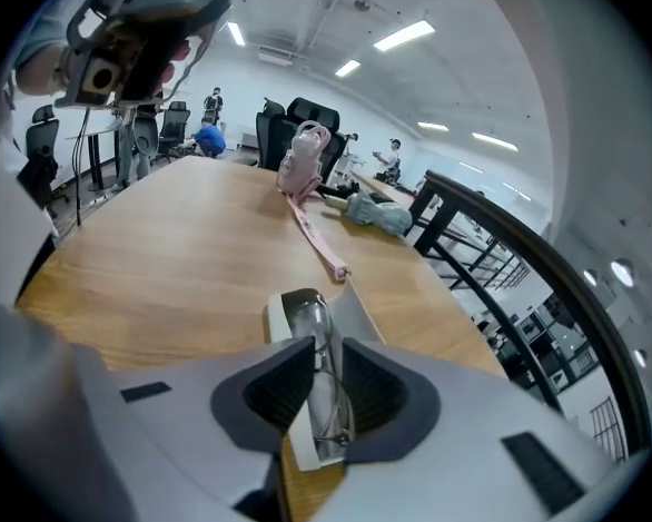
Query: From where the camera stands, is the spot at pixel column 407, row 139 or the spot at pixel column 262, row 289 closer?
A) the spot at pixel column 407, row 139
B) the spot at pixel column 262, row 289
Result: B
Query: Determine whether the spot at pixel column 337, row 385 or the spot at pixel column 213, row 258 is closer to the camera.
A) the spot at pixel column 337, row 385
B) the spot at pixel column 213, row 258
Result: A
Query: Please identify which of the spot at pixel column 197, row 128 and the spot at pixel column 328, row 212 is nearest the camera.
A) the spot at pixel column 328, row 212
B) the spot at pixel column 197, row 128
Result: A
